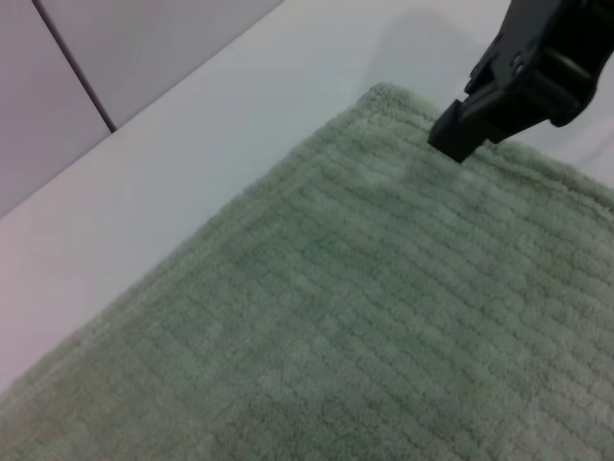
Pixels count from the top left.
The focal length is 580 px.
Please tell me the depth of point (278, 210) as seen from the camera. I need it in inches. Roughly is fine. Its depth is about 12 in.
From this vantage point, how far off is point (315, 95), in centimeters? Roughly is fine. 36 cm from the camera.
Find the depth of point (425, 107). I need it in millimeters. 331 mm.
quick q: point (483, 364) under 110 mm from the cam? no
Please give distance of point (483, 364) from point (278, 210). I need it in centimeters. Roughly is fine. Just about 13 cm.
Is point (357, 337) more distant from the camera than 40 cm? no
